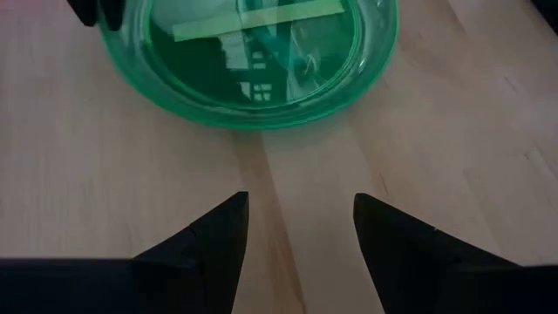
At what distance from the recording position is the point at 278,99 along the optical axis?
5.21 inches

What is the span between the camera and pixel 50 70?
0.464 ft

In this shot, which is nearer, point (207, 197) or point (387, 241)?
point (387, 241)

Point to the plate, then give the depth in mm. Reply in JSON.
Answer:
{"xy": [253, 60], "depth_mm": 139}

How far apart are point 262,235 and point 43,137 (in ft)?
0.366

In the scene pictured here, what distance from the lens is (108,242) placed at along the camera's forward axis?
11.6cm

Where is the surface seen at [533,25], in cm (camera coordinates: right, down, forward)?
(15.6, -8.3, 17.3)

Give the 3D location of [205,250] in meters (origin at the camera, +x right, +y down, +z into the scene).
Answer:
(-0.017, 0.020, 0.063)

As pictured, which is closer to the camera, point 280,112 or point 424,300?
point 424,300

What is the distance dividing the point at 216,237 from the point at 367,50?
0.396 ft

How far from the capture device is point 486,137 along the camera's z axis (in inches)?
5.67

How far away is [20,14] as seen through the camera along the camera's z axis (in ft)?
0.501

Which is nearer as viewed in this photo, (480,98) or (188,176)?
(188,176)

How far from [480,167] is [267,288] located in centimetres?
11.7

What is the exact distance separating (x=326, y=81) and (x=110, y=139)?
10.5 centimetres

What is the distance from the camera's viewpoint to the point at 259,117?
0.128 meters

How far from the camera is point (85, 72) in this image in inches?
5.53

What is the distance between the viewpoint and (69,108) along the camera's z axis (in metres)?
0.134
